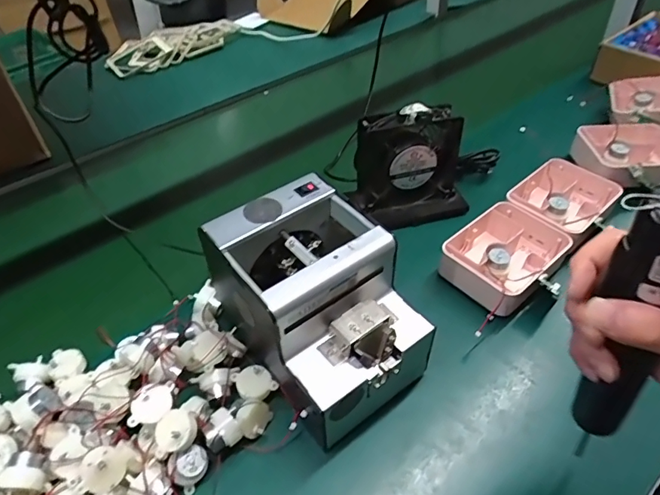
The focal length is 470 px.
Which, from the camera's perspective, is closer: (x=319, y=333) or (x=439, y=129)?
(x=319, y=333)

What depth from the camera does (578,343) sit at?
287 millimetres

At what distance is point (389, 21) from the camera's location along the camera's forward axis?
1273 millimetres

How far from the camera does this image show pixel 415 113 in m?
0.53

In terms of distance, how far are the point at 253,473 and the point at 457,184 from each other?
1.477ft

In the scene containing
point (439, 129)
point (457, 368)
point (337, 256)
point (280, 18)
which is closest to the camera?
point (337, 256)

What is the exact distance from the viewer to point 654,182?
0.62 m

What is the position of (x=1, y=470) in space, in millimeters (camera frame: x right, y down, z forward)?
(-256, 174, 365)

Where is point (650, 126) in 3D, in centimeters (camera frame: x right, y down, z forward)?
(46.6, -17.6, 68.0)

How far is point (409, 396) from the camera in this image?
449 millimetres

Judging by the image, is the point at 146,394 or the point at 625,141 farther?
the point at 625,141

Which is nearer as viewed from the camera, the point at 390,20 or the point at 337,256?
the point at 337,256

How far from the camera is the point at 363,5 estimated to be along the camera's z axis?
3.645 feet

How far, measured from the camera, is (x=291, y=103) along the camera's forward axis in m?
1.37

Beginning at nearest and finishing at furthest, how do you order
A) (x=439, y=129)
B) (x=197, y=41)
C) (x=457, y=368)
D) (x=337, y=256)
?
(x=337, y=256) → (x=457, y=368) → (x=439, y=129) → (x=197, y=41)

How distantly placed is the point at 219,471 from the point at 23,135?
62.9 centimetres

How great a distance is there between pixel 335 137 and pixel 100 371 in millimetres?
791

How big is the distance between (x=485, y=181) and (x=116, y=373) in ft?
1.73

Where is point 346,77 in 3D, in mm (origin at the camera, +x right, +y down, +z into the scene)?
(44, -453, 1246)

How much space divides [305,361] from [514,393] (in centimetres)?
21.0

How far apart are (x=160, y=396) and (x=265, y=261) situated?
0.489 ft

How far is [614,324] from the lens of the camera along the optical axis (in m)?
0.24

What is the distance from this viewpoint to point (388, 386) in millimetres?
402
